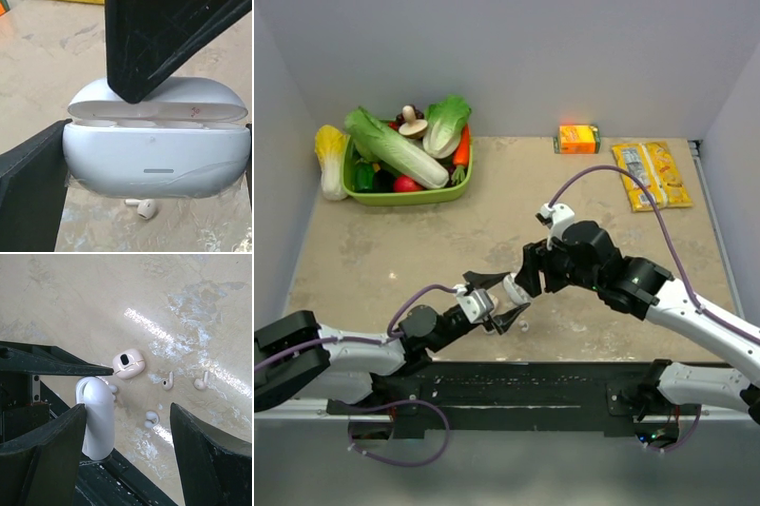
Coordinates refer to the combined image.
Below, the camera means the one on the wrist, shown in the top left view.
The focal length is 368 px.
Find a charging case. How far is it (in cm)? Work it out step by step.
Location: (154, 152)
Edges: (64, 137), (249, 137)
Size in pixels = 249 - 64 = 185 px
Physical size ≈ 6.4 cm
Depth = focal length × physical size / size in pixels = 368 × 6.4 / 185 = 12.7 cm
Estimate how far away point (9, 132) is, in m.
0.415
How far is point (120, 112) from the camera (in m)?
0.129
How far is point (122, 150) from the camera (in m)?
0.121
